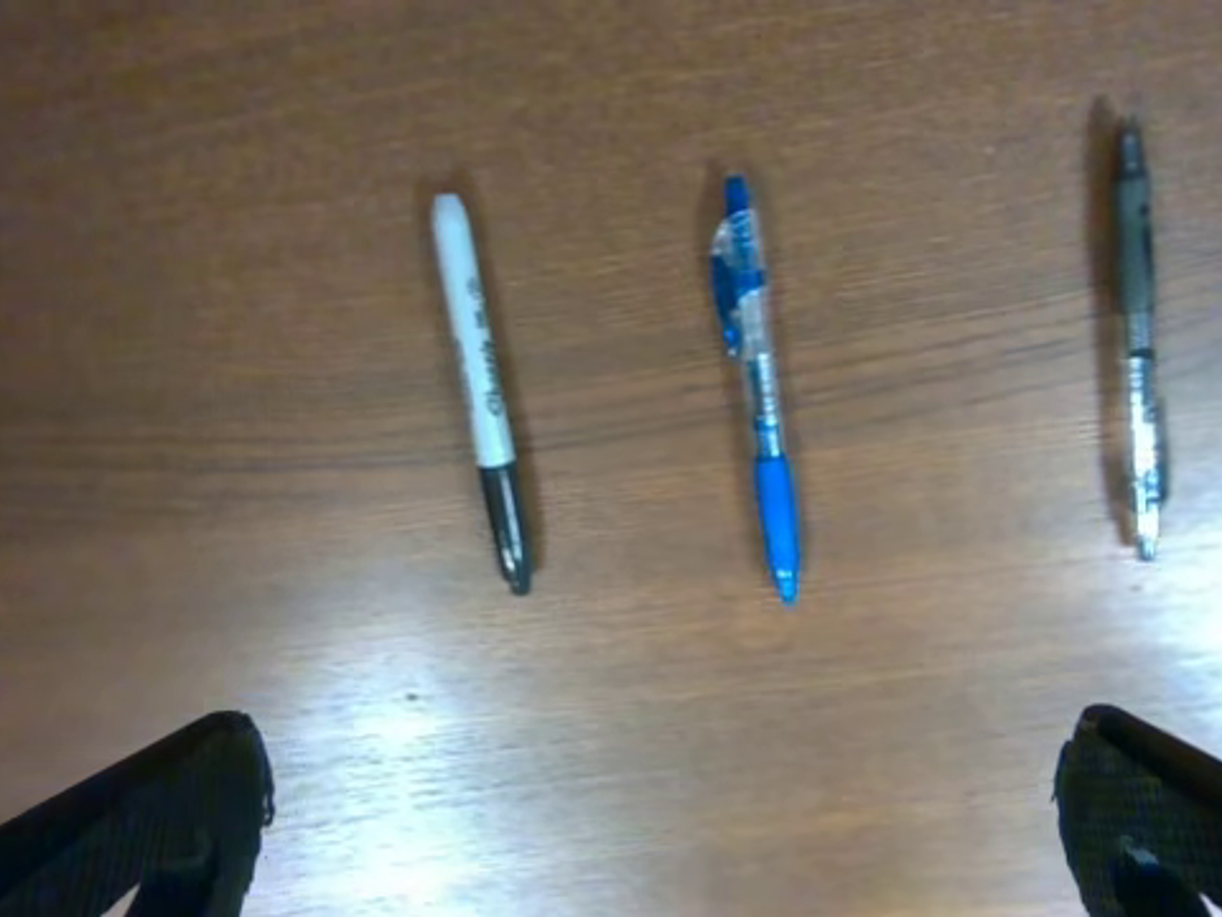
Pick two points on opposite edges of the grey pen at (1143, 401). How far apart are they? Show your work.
True size: about 14.1 cm
Edges: (1125, 123), (1153, 555)
Size in the image = sqrt((1153 - 1125)^2 + (555 - 123)^2) = 433 px
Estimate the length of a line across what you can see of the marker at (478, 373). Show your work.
True size: about 13.5 cm
Edges: (445, 195), (520, 591)
Size in the image = sqrt((520 - 445)^2 + (591 - 195)^2) = 403 px
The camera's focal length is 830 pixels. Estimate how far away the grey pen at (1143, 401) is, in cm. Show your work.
Depth = focal length * true size / size in the image = 830 * 14.1 / 433 = 27.0 cm
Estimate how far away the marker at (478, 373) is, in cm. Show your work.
Depth = focal length * true size / size in the image = 830 * 13.5 / 403 = 27.8 cm
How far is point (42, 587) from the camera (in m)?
0.310
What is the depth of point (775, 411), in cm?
27.0
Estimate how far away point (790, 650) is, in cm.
30.7
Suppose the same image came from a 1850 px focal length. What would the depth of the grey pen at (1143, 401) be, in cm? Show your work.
Depth = focal length * true size / size in the image = 1850 * 14.1 / 433 = 60.2 cm
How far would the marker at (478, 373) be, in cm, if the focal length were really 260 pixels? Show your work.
Depth = focal length * true size / size in the image = 260 * 13.5 / 403 = 8.7 cm
